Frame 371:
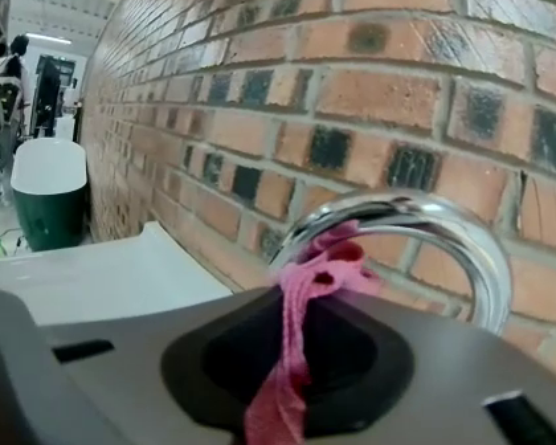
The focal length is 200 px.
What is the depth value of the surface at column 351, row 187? approx. 6.9 in
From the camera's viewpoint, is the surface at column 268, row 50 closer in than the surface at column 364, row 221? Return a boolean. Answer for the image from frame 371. false
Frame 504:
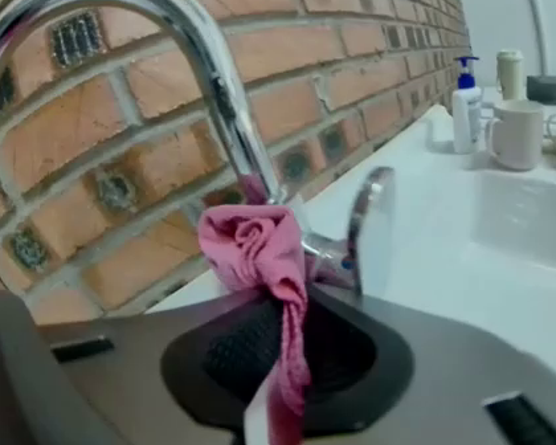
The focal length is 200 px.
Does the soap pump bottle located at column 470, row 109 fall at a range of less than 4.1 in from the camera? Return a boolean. false
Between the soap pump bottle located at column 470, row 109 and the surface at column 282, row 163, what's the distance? approx. 13.2 in
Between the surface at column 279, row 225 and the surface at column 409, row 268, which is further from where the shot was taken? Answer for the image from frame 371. the surface at column 279, row 225
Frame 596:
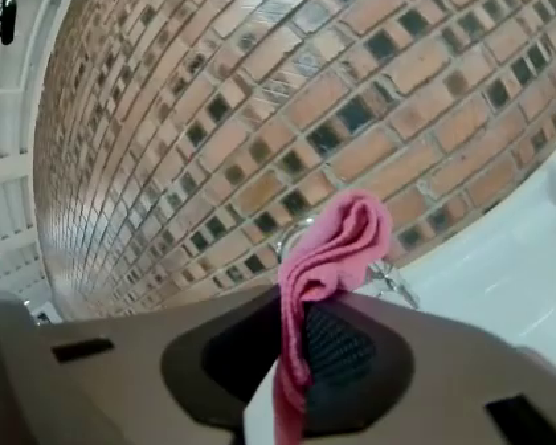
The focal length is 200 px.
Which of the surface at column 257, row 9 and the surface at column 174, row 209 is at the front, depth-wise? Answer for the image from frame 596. the surface at column 257, row 9
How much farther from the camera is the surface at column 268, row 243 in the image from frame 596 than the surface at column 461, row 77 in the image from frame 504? 9.6 in
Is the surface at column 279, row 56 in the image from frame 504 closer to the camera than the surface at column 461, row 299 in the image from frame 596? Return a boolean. true
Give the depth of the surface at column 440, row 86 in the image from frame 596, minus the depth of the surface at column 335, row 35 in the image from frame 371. 2.8 in
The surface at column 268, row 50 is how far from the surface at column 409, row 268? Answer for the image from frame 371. approx. 11.6 in
